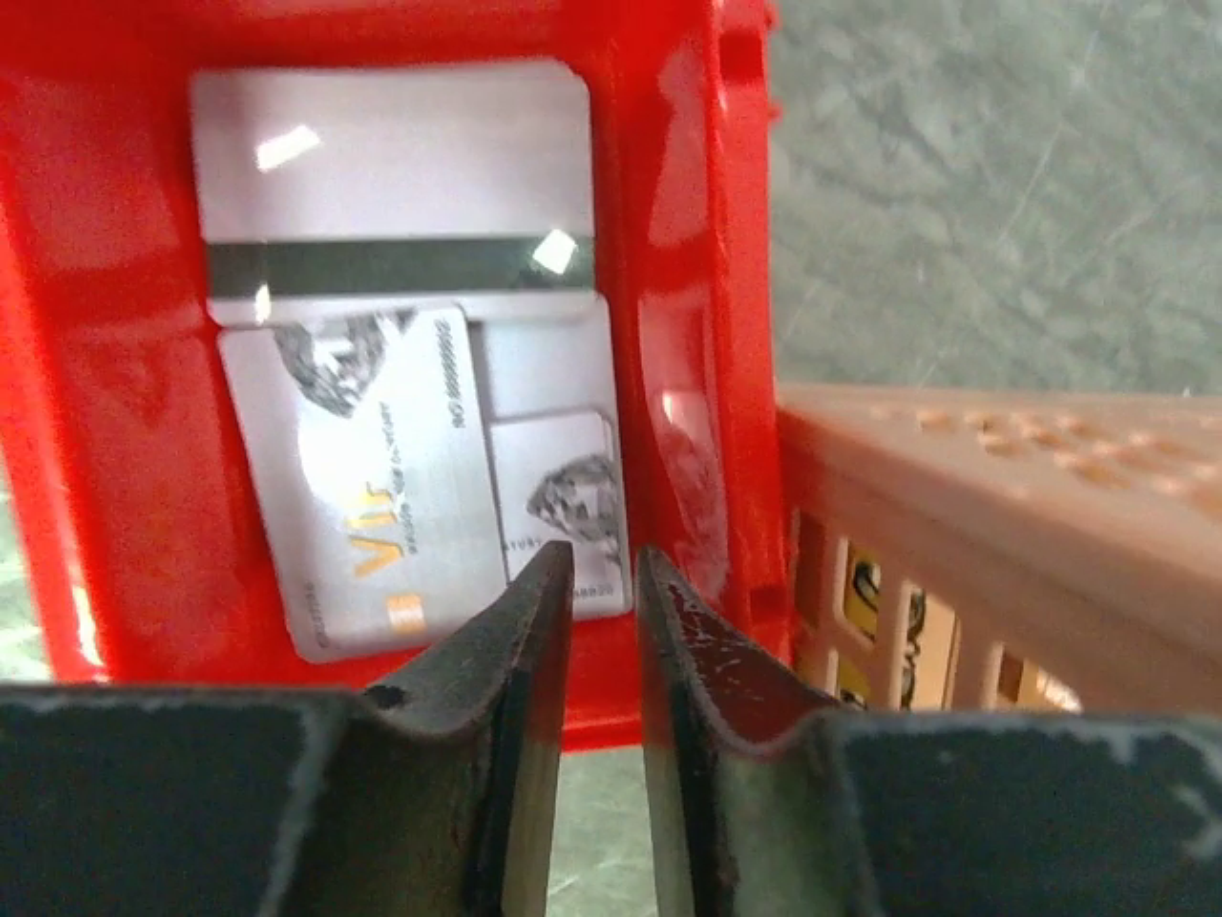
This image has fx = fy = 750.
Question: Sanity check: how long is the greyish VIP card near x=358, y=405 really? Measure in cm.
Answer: around 8.4 cm

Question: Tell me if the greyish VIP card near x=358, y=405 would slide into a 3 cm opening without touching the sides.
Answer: no

